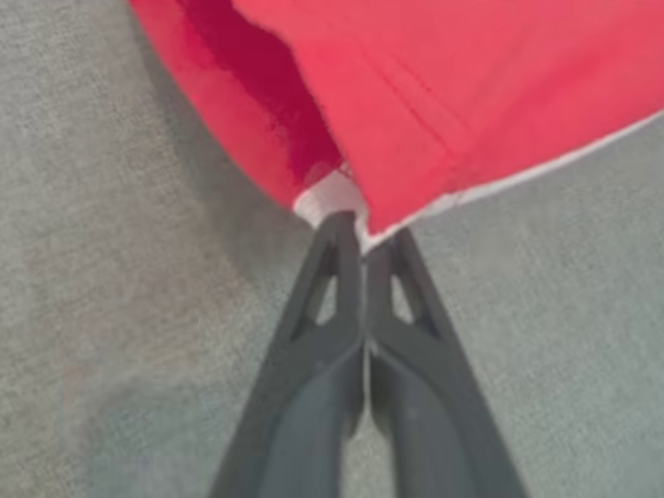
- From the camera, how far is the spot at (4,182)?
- Around 0.192 metres
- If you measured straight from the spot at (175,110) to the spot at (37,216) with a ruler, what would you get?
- Around 0.048 metres
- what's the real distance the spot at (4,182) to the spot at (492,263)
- Around 0.149 metres
